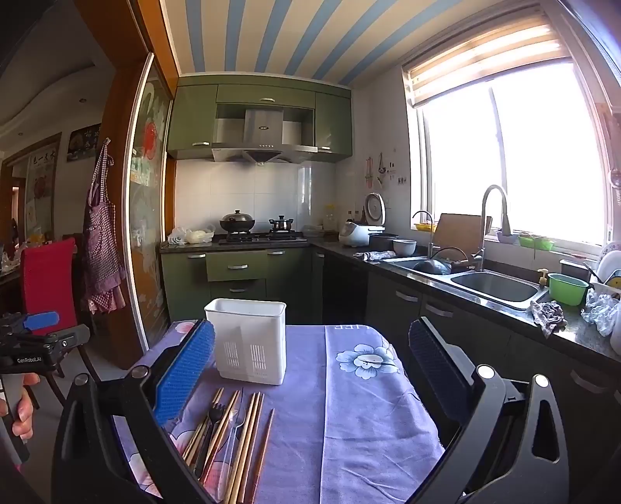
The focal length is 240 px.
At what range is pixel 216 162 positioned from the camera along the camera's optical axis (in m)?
2.183

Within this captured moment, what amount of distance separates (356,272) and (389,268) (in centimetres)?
30.4

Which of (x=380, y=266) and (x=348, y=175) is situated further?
(x=348, y=175)

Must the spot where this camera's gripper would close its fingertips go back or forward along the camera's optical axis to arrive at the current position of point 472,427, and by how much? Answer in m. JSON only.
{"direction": "back", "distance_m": 0.089}

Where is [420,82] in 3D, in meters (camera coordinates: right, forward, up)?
(0.896, 1.372, 1.381)

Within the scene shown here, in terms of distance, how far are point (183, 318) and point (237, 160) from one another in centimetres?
159.5

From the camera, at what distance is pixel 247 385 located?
1.336 feet

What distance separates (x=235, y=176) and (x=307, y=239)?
989 mm

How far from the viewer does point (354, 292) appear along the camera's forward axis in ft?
4.503

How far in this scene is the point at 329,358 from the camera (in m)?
0.512

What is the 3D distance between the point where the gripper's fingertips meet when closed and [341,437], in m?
0.288

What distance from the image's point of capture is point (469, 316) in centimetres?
60.3

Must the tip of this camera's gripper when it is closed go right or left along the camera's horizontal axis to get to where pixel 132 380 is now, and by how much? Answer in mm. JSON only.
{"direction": "left", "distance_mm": 59}

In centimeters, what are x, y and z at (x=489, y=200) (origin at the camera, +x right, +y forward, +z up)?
(104.8, 106.3, 32.3)

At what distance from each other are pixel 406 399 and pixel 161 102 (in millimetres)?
2284

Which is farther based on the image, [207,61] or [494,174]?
[207,61]

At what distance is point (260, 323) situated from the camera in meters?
0.383

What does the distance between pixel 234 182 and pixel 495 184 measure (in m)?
2.217

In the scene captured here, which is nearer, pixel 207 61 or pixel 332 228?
pixel 207 61

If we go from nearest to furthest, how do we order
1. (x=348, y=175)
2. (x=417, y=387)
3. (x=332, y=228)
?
(x=417, y=387), (x=348, y=175), (x=332, y=228)

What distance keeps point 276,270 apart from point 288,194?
93.8 centimetres

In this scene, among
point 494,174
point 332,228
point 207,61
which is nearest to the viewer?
point 494,174

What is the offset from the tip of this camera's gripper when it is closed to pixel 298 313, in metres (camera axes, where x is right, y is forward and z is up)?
(-0.090, 1.967, -0.479)

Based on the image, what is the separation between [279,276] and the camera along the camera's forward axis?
1.975m

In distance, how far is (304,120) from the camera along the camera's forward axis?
2.241 metres

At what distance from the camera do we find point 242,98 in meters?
1.786

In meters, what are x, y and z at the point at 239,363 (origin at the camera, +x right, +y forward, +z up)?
(-0.130, 0.407, -0.202)
